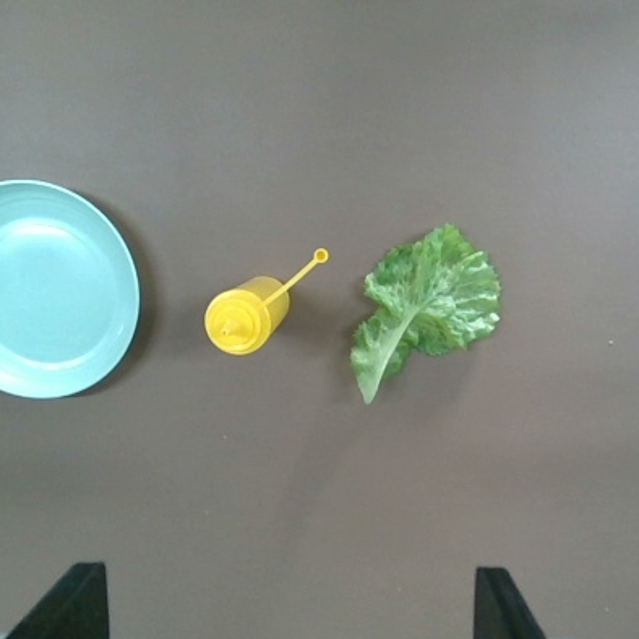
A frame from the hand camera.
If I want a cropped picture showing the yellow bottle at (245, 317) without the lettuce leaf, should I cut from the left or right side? right
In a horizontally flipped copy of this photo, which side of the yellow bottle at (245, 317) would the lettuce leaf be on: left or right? left
